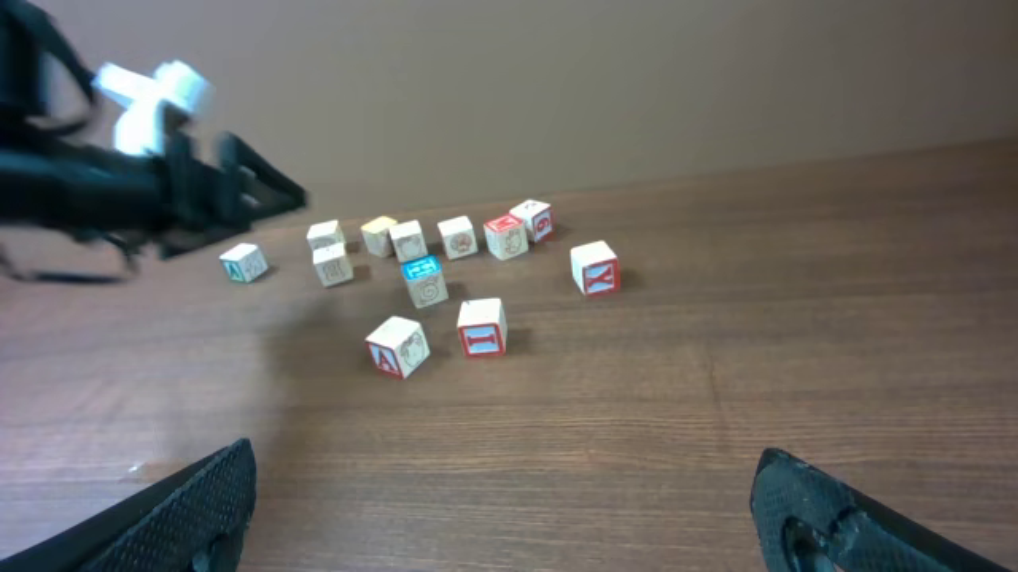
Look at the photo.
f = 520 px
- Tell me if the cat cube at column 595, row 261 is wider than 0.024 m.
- Yes
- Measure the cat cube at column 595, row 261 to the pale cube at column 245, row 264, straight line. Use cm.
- 36.6 cm
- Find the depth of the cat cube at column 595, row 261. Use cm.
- 40.0 cm
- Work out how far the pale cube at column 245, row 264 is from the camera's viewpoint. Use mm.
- 535 mm
